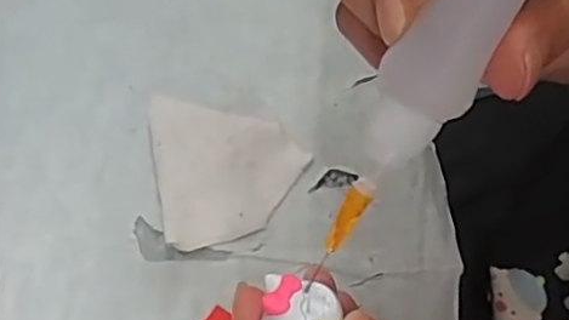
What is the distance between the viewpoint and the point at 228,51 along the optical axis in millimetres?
343

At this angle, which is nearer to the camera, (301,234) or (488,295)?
(301,234)

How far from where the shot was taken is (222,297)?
28.5cm

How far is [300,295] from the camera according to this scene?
0.588ft

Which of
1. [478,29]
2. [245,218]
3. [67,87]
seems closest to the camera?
[478,29]

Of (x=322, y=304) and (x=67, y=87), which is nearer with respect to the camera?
(x=322, y=304)

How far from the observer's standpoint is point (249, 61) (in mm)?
339

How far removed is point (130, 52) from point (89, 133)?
0.047 meters

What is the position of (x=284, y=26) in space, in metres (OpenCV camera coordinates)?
(0.000, -0.066, 0.351)

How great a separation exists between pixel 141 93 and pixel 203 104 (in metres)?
0.030

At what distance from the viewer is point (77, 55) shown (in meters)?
0.342

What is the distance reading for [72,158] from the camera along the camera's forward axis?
314 mm

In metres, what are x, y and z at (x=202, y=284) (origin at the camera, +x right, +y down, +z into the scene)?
(-0.033, 0.050, 0.287)

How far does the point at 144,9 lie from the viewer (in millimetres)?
353

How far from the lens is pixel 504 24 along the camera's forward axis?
0.151 metres

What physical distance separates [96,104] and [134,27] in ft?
0.153

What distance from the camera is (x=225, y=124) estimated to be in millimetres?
314

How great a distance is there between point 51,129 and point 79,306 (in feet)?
0.275

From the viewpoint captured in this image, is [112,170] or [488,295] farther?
[488,295]

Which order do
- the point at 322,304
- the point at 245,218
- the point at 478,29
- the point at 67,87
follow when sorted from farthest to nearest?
the point at 67,87, the point at 245,218, the point at 322,304, the point at 478,29

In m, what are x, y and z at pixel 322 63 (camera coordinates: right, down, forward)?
(0.018, -0.046, 0.338)

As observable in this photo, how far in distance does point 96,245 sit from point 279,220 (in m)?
0.077

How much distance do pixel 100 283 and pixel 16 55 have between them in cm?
12.5
